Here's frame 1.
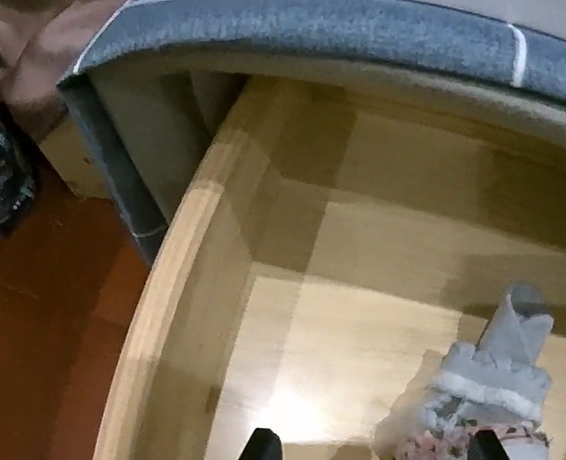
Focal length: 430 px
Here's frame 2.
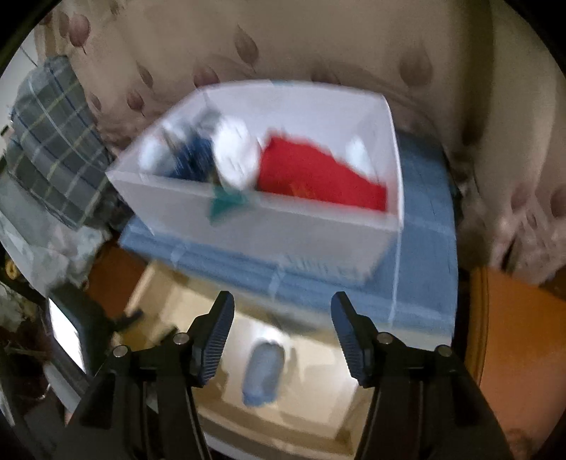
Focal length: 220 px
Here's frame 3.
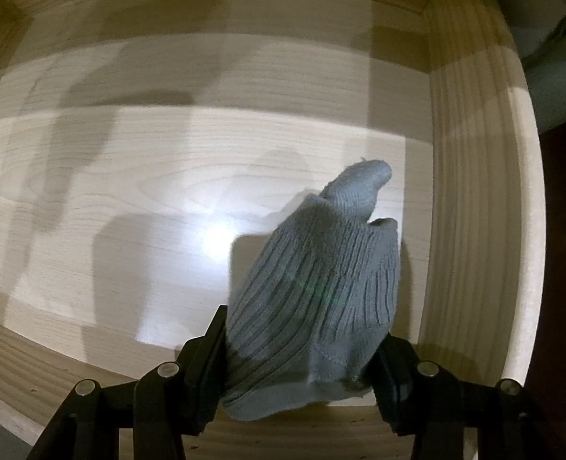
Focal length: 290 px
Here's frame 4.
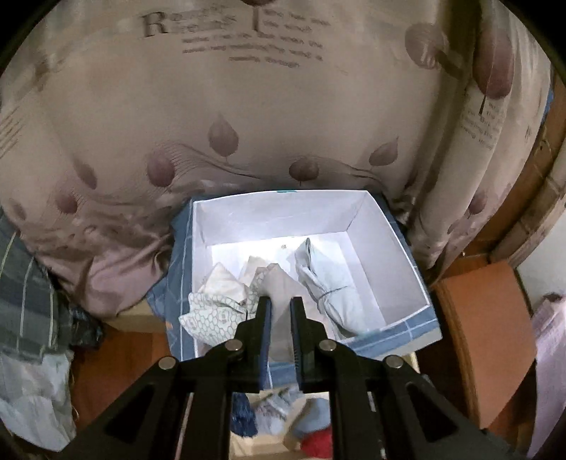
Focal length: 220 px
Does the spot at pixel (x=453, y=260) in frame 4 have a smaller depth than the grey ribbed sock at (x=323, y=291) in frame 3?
no
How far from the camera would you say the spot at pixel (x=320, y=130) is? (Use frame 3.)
16.4 centimeters
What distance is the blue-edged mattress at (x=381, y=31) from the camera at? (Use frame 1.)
10.3 centimeters
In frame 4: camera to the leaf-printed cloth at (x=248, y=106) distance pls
28.3 centimeters
